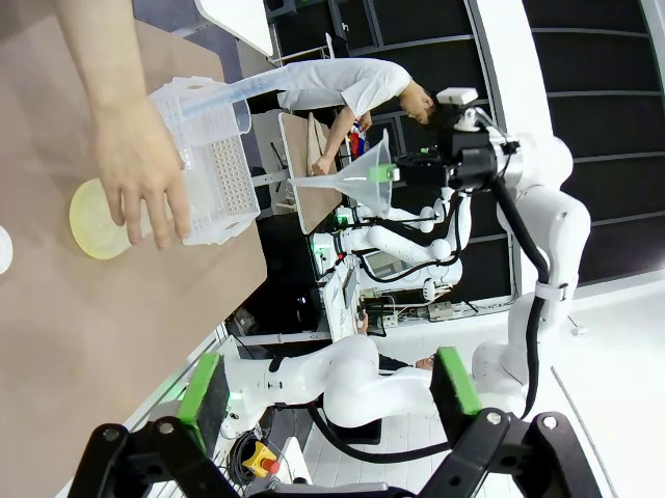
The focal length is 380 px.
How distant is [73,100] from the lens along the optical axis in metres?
0.38

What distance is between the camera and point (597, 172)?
13.386ft

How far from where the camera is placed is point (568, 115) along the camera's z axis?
155.49 inches

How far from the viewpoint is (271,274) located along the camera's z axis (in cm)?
203.3

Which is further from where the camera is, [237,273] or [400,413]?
[237,273]

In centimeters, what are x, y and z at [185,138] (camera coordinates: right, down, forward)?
(-28.0, -22.6, 66.1)

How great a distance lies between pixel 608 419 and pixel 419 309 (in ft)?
9.59

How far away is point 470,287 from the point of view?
194.65 inches

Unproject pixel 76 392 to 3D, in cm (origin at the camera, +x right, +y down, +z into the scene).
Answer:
(-29.1, 15.6, 34.0)

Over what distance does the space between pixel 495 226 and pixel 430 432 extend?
9.400 feet

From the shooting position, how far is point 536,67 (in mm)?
3850

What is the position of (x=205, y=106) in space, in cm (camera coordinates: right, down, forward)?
(-20.3, -24.2, 55.1)

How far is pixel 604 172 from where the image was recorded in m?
4.06

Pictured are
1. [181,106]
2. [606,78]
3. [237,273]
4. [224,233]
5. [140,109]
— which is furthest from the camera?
[606,78]

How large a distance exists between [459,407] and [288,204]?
317.2 centimetres

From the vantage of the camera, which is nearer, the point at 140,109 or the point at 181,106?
the point at 140,109

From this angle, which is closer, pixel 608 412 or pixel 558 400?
pixel 608 412

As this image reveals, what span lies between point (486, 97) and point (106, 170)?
5032mm

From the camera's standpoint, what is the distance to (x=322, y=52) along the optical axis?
4076 millimetres

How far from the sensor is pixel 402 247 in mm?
1803

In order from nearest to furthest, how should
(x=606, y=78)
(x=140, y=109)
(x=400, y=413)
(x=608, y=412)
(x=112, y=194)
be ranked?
(x=140, y=109), (x=112, y=194), (x=400, y=413), (x=608, y=412), (x=606, y=78)

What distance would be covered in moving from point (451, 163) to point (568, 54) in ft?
16.40

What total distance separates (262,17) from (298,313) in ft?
6.67
